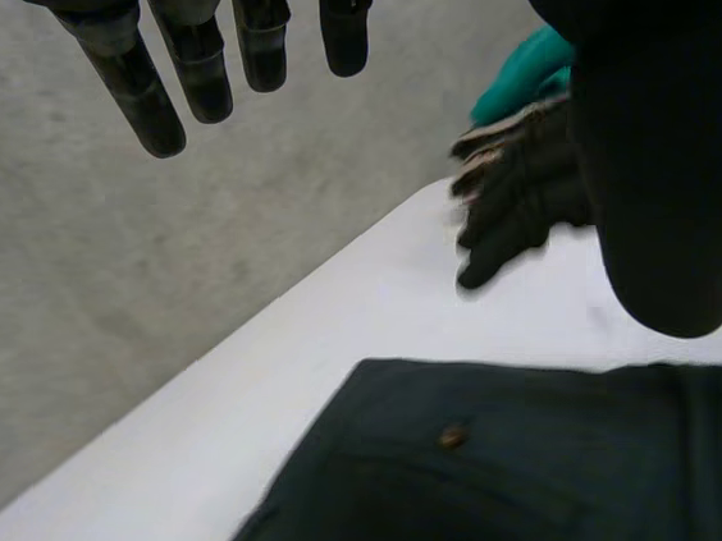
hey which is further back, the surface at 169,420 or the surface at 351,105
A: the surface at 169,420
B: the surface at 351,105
B
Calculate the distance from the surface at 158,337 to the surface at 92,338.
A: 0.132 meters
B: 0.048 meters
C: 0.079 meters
C
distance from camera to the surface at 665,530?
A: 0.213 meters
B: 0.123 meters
A
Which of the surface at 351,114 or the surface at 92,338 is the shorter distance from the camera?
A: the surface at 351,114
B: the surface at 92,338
B
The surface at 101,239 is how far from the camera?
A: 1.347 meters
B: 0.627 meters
B
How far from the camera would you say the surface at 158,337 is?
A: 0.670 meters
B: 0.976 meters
A
